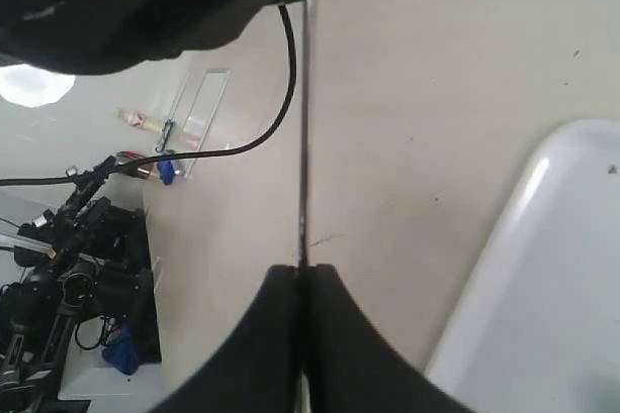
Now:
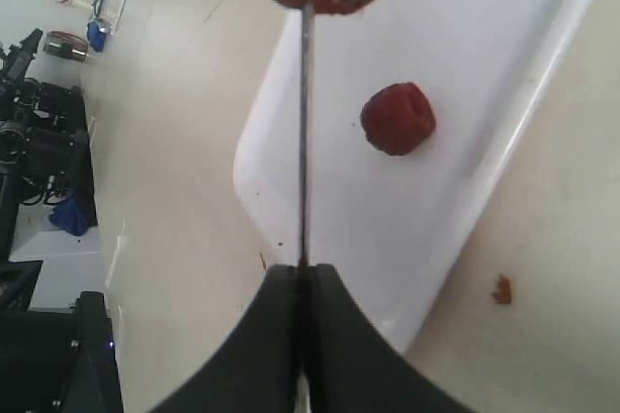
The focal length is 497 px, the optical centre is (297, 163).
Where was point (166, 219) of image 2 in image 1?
out of view
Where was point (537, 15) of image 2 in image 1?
out of view
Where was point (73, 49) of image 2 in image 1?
[138, 168]
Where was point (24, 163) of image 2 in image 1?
[88, 305]
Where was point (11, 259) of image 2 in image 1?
[60, 396]
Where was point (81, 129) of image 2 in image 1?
[145, 267]
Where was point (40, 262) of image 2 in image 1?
[88, 401]
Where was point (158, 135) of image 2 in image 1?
hidden
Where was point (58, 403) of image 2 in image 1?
out of view
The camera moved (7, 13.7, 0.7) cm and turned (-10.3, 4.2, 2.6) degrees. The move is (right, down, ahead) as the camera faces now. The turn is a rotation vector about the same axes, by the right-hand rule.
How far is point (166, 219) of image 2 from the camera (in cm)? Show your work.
In image 1: out of view, so can't triangulate
Depth by eye ≈ 46.6 cm
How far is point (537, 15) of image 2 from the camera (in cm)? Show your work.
In image 1: out of view, so can't triangulate
Depth by eye ≈ 15.8 cm
